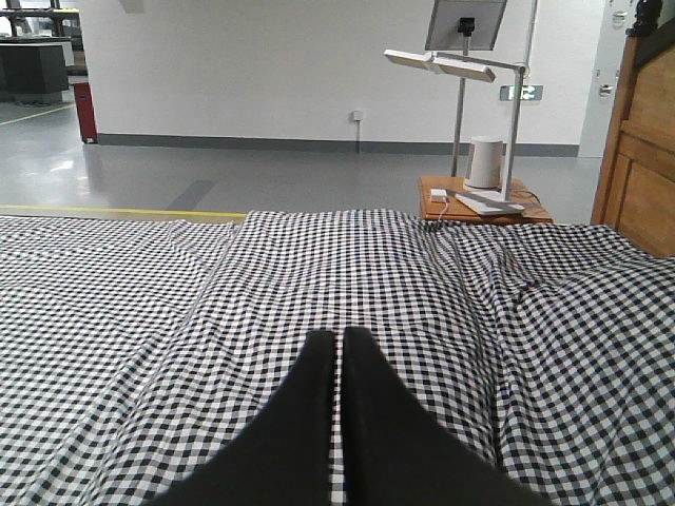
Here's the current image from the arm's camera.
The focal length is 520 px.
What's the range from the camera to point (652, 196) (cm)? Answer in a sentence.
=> It's roughly 126 cm from the lens.
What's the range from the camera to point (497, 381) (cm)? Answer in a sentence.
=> It's roughly 81 cm from the lens.
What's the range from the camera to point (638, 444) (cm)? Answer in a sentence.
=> It's roughly 60 cm from the lens.
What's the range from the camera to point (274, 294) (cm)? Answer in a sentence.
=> It's roughly 101 cm from the lens.
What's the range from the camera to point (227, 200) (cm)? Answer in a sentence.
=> It's roughly 343 cm from the lens.
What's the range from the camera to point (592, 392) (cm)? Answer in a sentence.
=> It's roughly 70 cm from the lens.
